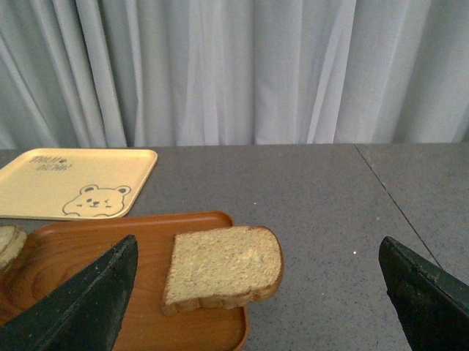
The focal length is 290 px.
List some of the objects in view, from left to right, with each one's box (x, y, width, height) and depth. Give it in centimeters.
1. brown tray: [0, 212, 248, 139]; 41.5 cm
2. white curtain: [0, 0, 469, 148]; 58.6 cm
3. bread slice: [0, 225, 27, 51]; 35.2 cm
4. bread slice: [161, 227, 122, 89]; 35.7 cm

